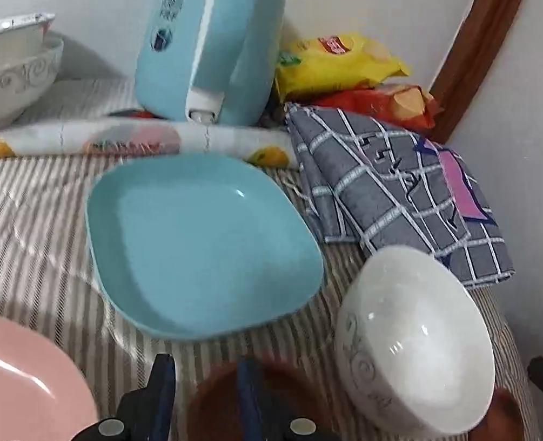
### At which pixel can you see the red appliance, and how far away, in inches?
I don't see any red appliance in this image.

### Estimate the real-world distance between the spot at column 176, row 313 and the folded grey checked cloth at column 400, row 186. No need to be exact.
9 inches

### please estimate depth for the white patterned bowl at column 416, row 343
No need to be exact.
8 inches

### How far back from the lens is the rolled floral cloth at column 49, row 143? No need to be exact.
9 inches

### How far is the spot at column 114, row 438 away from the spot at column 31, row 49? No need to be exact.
13 inches

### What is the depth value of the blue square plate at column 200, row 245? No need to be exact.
9 inches

